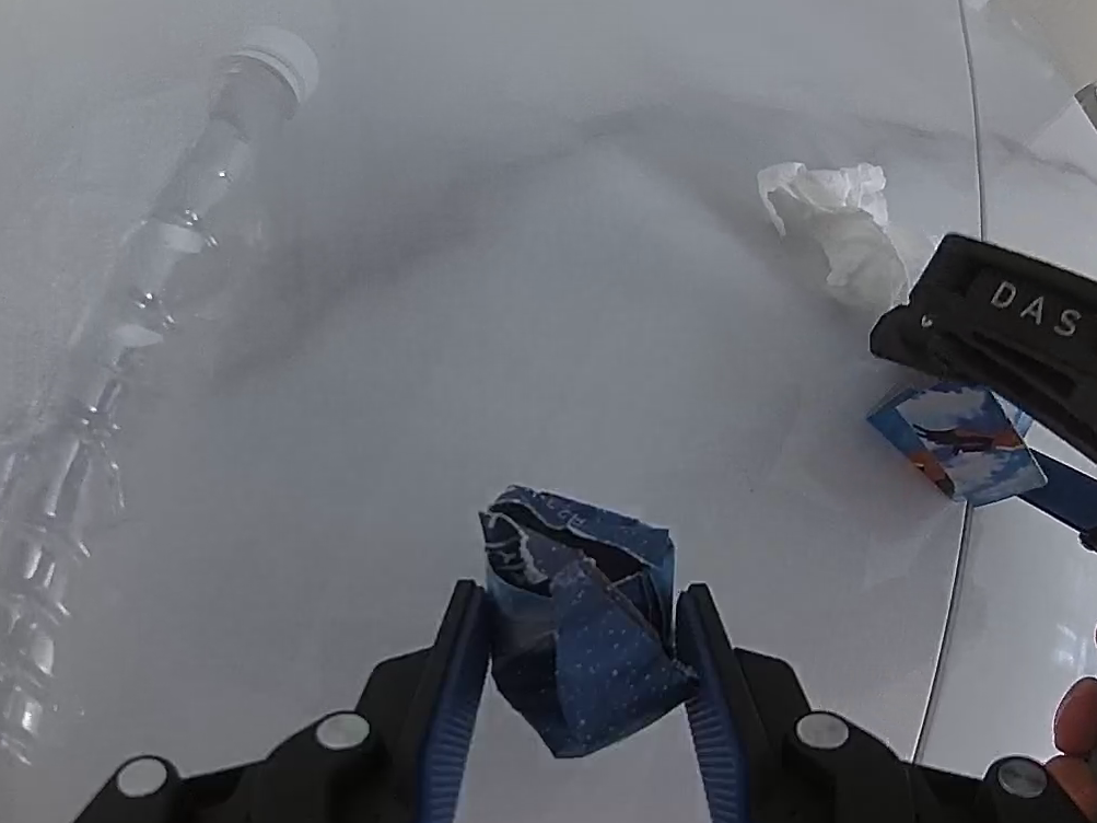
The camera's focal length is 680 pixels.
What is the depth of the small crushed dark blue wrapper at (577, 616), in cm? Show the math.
Actual size: about 2.9 cm
Edge pixels: (495, 629), (673, 602)
Size in the image = sqrt((673 - 495)^2 + (629 - 602)^2) = 180 px
Depth = focal length * actual size / size in the image = 680 * 2.9 / 180 = 11.0 cm
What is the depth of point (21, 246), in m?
0.156
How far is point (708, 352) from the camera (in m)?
0.202
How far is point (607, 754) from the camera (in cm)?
15.8
